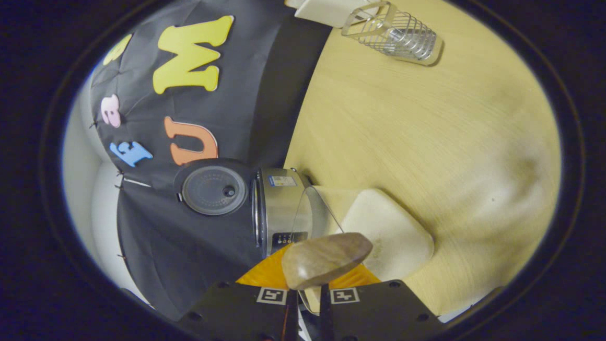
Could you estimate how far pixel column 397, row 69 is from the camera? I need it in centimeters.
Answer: 20.7
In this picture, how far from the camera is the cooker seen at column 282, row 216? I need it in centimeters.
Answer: 35.4
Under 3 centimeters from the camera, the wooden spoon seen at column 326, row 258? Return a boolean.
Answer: false
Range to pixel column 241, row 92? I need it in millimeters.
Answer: 537
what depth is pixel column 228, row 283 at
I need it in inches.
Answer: 2.6
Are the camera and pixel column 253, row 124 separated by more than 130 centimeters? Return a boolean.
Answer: false
